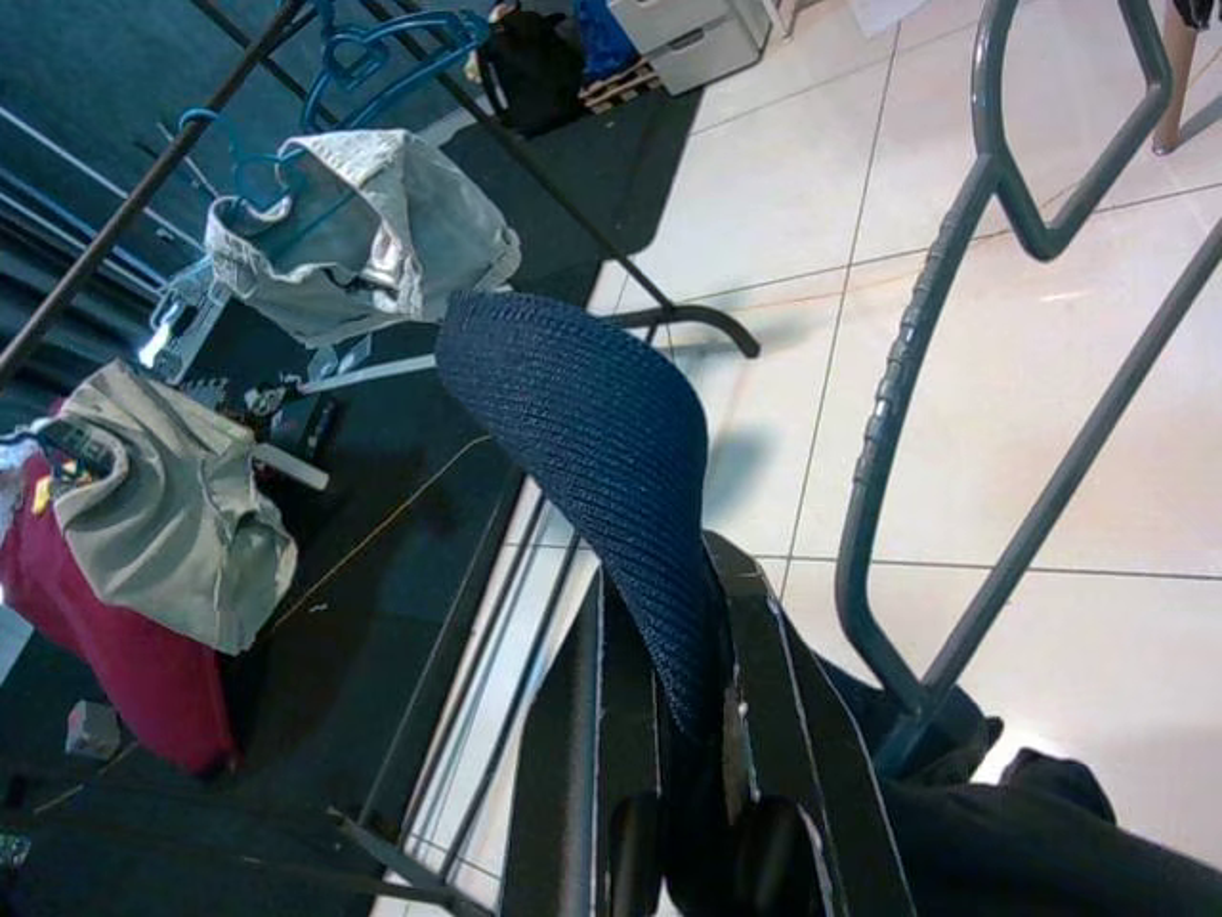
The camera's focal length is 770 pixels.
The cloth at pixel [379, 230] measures 314 millimetres across.
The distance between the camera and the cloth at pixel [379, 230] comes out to 897 millimetres.
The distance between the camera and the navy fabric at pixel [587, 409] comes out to 77 millimetres.
